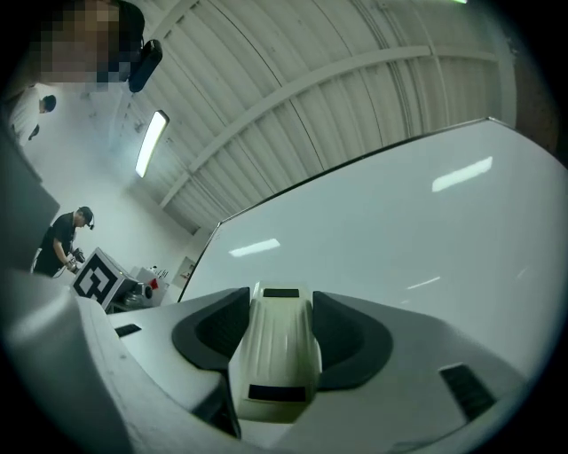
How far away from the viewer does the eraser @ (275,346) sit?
That's 0.071 m.
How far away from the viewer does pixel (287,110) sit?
That's 1.070 m.
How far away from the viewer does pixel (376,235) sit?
That's 0.177 m.
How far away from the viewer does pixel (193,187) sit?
That's 1.915 m.
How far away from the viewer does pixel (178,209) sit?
That's 2.361 m.
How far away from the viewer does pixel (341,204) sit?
That's 0.257 m.
